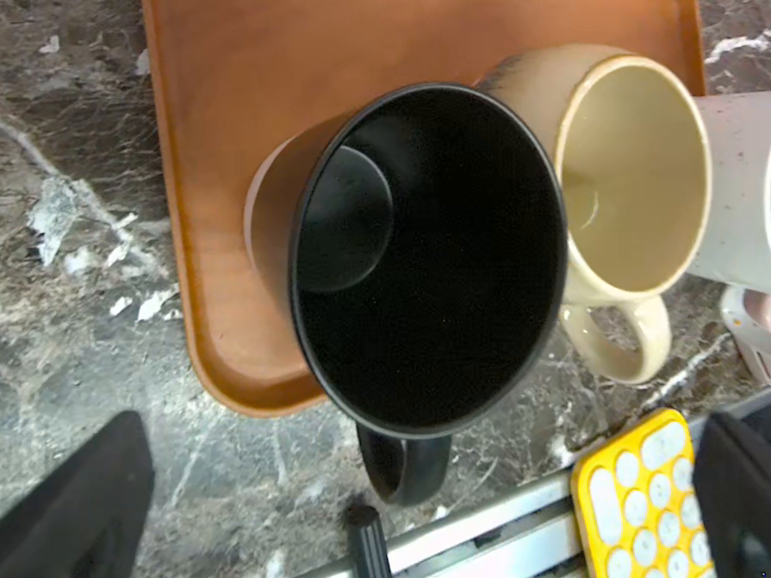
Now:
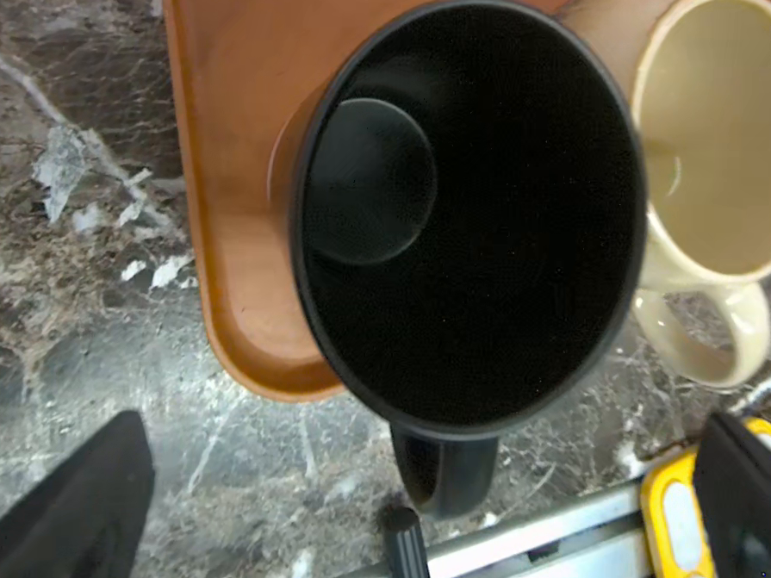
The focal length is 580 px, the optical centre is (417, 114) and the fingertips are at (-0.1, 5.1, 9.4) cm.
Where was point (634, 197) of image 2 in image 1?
[556, 234]
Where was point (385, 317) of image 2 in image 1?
[353, 336]
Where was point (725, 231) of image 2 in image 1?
[631, 255]
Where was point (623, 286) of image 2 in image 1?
[550, 305]
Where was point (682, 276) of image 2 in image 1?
[597, 294]
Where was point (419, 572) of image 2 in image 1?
[380, 562]
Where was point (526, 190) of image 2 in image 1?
[471, 228]
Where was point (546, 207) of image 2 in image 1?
[487, 242]
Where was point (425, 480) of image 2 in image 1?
[390, 475]
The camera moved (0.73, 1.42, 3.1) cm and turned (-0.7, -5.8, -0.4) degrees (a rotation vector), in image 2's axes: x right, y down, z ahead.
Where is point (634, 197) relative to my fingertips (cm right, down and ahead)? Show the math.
Match in image 1: (556, 234)
Lens distortion: small, but non-square pixels can throw off triangulation
Depth ≈ 14.1 cm
Right of the camera = (x − centre x) × depth / focal length = (634 − 417) × 14.1 / 580 = 5.3 cm
Down from the camera = (y − centre y) × depth / focal length = (197 − 114) × 14.1 / 580 = 2.0 cm
Offset = (right, down, depth) − fingertips = (5.3, 2.0, 14.1) − (-0.1, 5.1, 9.4) = (5.4, -3.1, 4.7) cm
Would closing now pinch that exact spot? no
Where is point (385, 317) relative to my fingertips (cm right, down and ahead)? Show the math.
Match in image 1: (353, 336)
Lens distortion: small
Corrected for the turn = (353, 336) rotated by (0.7, 5.8, 0.4) degrees = (411, 326)
Disparity in x = 411 − 385 = 26 px
Pixels from centre = 411 − 417 = -6 px
Depth = (focal length × move right − pixels from centre × move ahead) / disparity = (580 × 0.73 − (-6) × 3.1) / 26 = (423.4 − (-18.6)) / 26 = 442 / 26 = 17.0 cm
Right of the camera ≈ -0.9 cm
Down from the camera ≈ 5.6 cm
Offset = (right, down, depth) − fingertips = (-0.9, 5.6, 17.0) − (-0.1, 5.1, 9.4) = (-0.8, 0.5, 7.6) cm
Would closing now pinch that exact spot? no
